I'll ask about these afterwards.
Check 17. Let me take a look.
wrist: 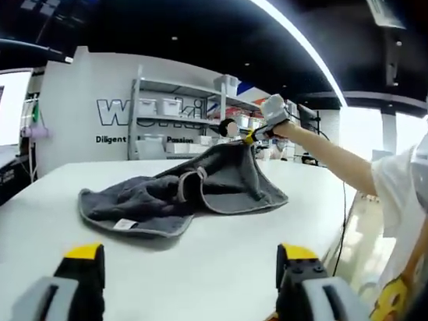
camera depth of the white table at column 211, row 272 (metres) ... 0.17
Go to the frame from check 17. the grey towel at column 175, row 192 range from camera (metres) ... 0.33
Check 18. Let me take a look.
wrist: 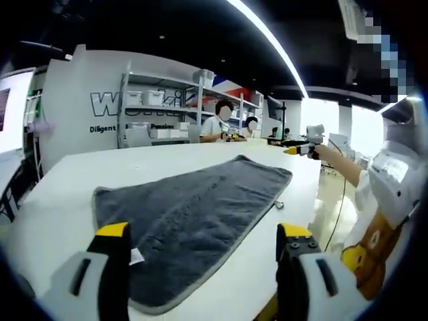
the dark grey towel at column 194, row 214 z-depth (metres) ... 0.26
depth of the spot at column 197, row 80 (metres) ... 2.90
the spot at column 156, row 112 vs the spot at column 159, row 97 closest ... spot at column 159, row 97
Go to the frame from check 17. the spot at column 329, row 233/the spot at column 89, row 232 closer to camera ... spot at column 89, row 232
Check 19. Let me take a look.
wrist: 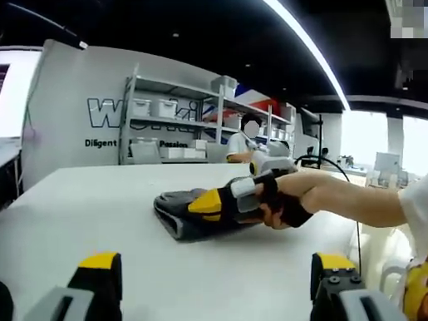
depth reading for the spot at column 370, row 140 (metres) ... 3.80
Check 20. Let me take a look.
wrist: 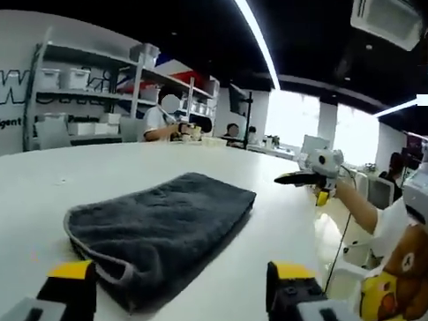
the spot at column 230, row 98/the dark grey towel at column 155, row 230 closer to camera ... dark grey towel at column 155, row 230
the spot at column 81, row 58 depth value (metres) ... 1.74
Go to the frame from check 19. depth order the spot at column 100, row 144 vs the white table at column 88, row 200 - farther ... spot at column 100, row 144
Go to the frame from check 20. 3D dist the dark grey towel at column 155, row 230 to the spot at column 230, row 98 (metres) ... 2.13
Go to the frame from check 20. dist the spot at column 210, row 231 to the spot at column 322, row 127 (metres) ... 6.19
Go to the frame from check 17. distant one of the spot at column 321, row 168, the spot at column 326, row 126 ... spot at column 326, row 126
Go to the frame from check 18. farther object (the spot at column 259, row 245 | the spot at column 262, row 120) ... spot at column 262, row 120
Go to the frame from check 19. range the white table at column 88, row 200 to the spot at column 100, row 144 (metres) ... 2.20
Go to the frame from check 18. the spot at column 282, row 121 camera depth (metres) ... 2.09
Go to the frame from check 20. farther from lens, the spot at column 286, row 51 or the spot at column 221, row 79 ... spot at column 221, row 79
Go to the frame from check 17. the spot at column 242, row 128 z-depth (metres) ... 3.43
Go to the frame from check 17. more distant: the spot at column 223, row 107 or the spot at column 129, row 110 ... spot at column 223, row 107
